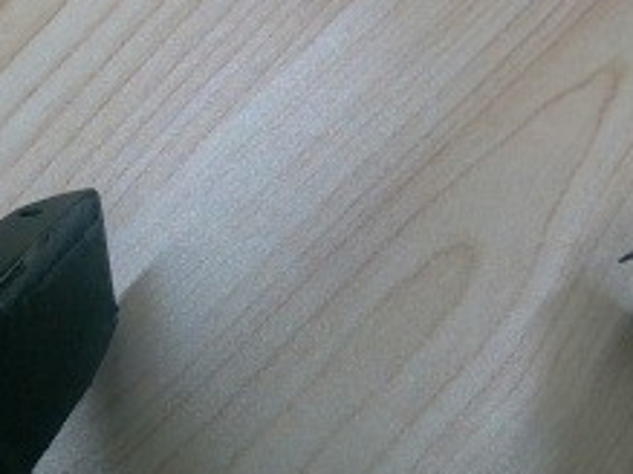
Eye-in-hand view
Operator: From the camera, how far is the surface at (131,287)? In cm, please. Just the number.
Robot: 10.2
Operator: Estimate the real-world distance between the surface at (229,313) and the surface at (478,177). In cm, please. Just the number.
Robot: 4.9
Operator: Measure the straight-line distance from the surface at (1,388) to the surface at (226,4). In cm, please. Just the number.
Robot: 8.9
